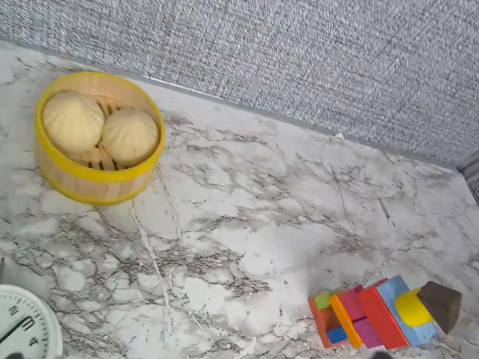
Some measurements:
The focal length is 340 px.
Q1. Does the yellow cylinder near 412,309 appear to the left or to the right of the round yellow basket near 89,178 in the frame?
A1. right

Q2. Picture-wise, does getting the round yellow basket near 89,178 to the yellow cylinder require moving it down or up?
A2. down

Q3. Is the round yellow basket near 89,178 too wide for the jaws at an opening of 300 mm? Yes or no?
A3. no

